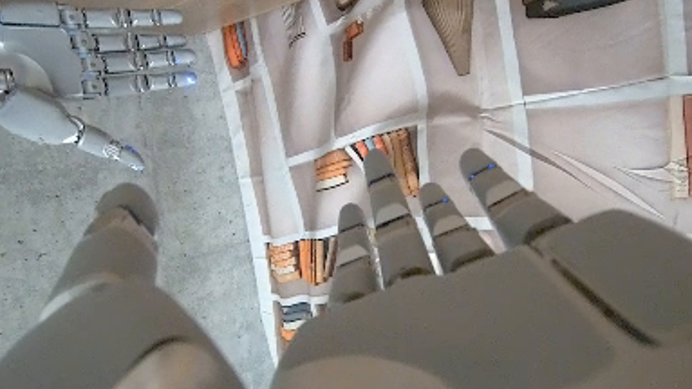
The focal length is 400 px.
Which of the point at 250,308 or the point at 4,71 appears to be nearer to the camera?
the point at 4,71

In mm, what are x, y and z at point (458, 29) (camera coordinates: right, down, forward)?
(158, -214, 561)

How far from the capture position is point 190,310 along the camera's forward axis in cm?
100.0

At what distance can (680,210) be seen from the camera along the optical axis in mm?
436

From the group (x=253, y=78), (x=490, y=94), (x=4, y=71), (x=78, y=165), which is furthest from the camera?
(x=253, y=78)

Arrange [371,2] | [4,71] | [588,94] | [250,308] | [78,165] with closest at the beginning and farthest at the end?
1. [4,71]
2. [588,94]
3. [371,2]
4. [78,165]
5. [250,308]

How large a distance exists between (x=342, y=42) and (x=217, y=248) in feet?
1.942

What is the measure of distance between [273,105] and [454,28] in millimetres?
434

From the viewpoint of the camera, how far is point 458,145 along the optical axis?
595 mm

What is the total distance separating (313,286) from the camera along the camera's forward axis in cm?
90.8

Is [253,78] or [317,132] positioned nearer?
[317,132]

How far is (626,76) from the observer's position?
0.445 metres

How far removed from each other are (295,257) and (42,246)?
0.479 metres

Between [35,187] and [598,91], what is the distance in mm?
898

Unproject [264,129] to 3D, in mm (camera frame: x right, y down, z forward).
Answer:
(-183, -136, 902)

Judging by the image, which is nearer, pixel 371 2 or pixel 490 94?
pixel 490 94

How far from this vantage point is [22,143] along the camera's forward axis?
0.707 metres

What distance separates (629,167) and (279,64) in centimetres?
63.4

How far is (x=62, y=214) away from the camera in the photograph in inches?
29.97

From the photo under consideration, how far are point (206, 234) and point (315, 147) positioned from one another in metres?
0.388

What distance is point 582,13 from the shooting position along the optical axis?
461mm

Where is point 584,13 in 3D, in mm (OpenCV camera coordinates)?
(276, -193, 460)

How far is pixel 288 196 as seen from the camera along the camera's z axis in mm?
896
